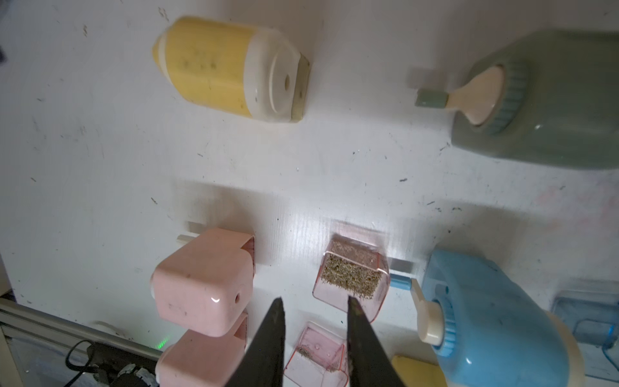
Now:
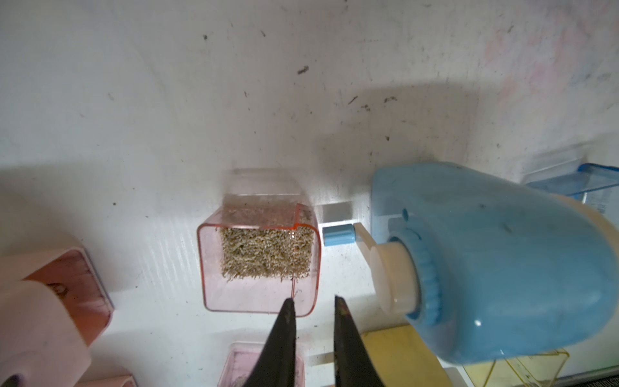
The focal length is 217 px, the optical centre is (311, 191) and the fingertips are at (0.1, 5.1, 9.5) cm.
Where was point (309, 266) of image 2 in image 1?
[373, 293]
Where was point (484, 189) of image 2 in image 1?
[500, 293]
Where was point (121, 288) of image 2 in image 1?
[262, 263]
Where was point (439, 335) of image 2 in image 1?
[448, 362]
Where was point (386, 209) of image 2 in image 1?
[436, 275]
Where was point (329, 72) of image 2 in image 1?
[419, 184]
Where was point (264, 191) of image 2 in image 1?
[358, 238]
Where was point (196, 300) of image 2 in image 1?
[298, 285]
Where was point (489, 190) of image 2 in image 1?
[504, 295]
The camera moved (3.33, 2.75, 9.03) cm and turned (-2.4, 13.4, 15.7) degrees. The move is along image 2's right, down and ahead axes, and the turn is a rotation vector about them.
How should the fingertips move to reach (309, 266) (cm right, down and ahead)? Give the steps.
Match in image 1: (373, 293)
Lens distortion: small, but non-square pixels can throw off triangulation
Depth ~ 14.8 cm
Right of the camera ~ -0.2 cm
Down from the camera ~ 4.8 cm
Offset = (right, down, depth) - fingertips = (-0.2, 4.8, 14.8) - (0.1, 5.1, 9.5) = (-0.3, -0.3, 5.3) cm
Is that point where the fingertips would close? no
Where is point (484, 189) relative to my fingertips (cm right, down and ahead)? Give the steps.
Match in image 1: (500, 293)
Lens distortion: small
Without the rotation = (500, 293) rotated by (2.4, -13.4, -15.7) degrees = (438, 228)
Parallax in x = 438 - 484 = -46 px
Pixels from centre = 438 - 311 = 127 px
Depth = (focal length * move right - pixels from centre * move ahead) / parallax = (217 * 3.33 - 127 * 9.03) / (-46) = (722.61 - 1146.81) / (-46) = -424.2 / (-46) = 9.2 cm
Right of the camera = (x - centre x) * depth / focal length = (484 - 311) * 9.2 / 217 = 7.3 cm
Down from the camera = (y - centre y) * depth / focal length = (189 - 191) * 9.2 / 217 = -0.1 cm
Offset = (right, down, depth) - fingertips = (7.3, -0.1, 9.2) - (0.1, 5.1, 9.5) = (7.2, -5.2, -0.3) cm
Is that point where the fingertips would close? no
